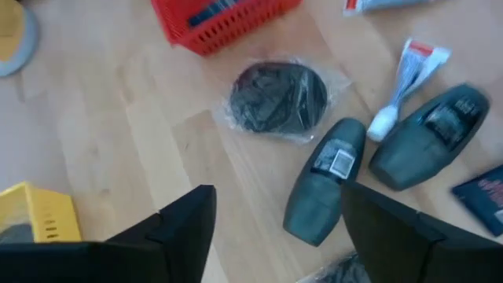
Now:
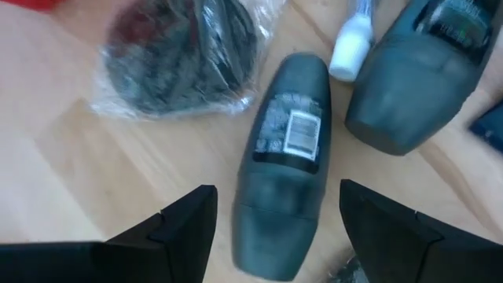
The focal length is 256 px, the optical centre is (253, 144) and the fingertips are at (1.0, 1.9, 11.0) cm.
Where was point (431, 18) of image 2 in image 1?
[428, 118]
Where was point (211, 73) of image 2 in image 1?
[294, 116]
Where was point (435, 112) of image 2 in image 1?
[420, 171]
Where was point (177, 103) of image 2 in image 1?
[268, 128]
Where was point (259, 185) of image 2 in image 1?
[310, 185]
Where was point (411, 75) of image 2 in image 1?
[411, 146]
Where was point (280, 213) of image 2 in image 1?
[319, 202]
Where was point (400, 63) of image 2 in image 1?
[406, 139]
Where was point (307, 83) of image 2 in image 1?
[351, 136]
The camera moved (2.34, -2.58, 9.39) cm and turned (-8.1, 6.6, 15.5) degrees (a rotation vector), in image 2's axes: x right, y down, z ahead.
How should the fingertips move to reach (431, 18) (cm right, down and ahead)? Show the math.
In image 1: (428, 118)
Lens distortion: small
Without the rotation = (428, 118) rotated by (8.1, -6.6, -15.5) degrees = (376, 43)
Parallax in x = 376 - 431 = -55 px
Pixels from centre = 376 - 253 = 123 px
Depth = (focal length * move right - pixels from centre * move ahead) / parallax = (256 * 2.34 - 123 * 9.39) / (-55) = (599.04 - 1154.97) / (-55) = -555.93 / (-55) = 10.1 cm
Right of the camera: about 7.2 cm
Down from the camera: about -5.0 cm
From the fingertips = (right, down, depth) - fingertips = (7.2, -5.0, 10.1) - (1.0, 1.9, 11.0) = (6.2, -6.9, -0.9) cm
Is that point where the fingertips would close? no
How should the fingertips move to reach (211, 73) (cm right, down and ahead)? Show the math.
In image 1: (294, 116)
Lens distortion: small
Without the rotation = (294, 116) rotated by (8.1, -6.6, -15.5) degrees = (251, 73)
Parallax in x = 251 - 211 = 40 px
Pixels from centre = 251 - 253 = -2 px
Depth = (focal length * move right - pixels from centre * move ahead) / parallax = (256 * 2.34 - (-2) * 9.39) / 40 = (599.04 - (-18.78)) / 40 = 617.82 / 40 = 15.4 cm
Right of the camera = (x - centre x) * depth / focal length = (211 - 253) * 15.4 / 256 = -2.5 cm
Down from the camera = (y - centre y) * depth / focal length = (73 - 144) * 15.4 / 256 = -4.3 cm
From the fingertips = (right, down, depth) - fingertips = (-2.5, -4.3, 15.4) - (1.0, 1.9, 11.0) = (-3.5, -6.2, 4.4) cm
Is that point where the fingertips would close? no
